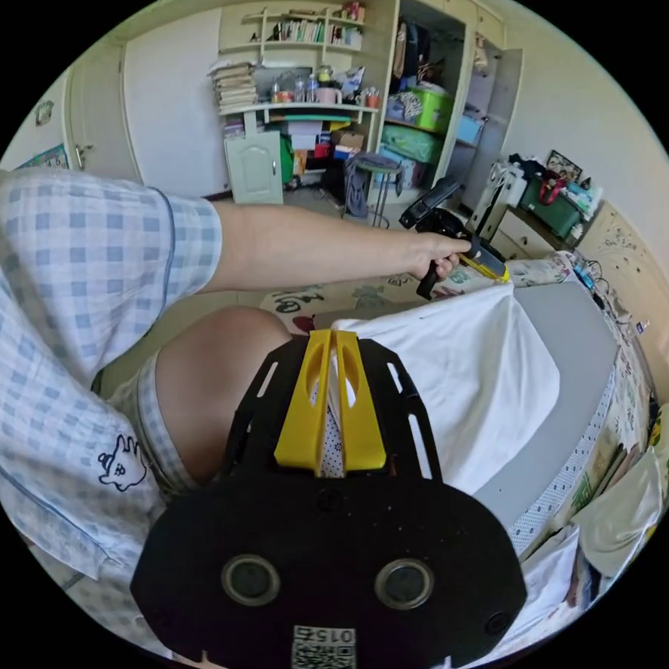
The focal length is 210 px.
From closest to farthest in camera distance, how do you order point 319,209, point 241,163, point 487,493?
point 487,493 → point 241,163 → point 319,209

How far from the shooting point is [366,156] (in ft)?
4.358

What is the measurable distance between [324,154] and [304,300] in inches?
90.23

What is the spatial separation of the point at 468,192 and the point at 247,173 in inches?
102.42

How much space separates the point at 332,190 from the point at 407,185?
902mm

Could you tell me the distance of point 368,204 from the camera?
2044 millimetres

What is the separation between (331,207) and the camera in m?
2.000

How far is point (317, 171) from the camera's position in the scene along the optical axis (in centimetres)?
203.8

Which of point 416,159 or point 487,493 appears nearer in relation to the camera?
point 487,493

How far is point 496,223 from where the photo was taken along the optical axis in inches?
61.02

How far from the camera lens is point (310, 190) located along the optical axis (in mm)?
2261

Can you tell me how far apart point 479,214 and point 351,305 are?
220.7 cm

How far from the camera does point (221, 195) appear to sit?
6.863 ft

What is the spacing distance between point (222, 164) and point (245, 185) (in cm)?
74.4

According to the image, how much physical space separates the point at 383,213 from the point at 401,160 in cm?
73.0

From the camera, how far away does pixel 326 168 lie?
2.030 meters

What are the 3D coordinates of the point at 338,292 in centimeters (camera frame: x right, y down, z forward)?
(1.0, -10.8, 54.5)

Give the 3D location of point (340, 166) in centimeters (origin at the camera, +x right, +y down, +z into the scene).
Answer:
(5.7, -180.8, 191.2)

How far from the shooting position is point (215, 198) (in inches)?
81.32

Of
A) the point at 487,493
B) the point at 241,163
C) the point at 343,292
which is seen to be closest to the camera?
the point at 487,493

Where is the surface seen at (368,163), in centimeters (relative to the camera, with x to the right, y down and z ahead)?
(25.5, -132.4, 134.2)

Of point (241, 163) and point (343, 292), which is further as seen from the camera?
point (241, 163)
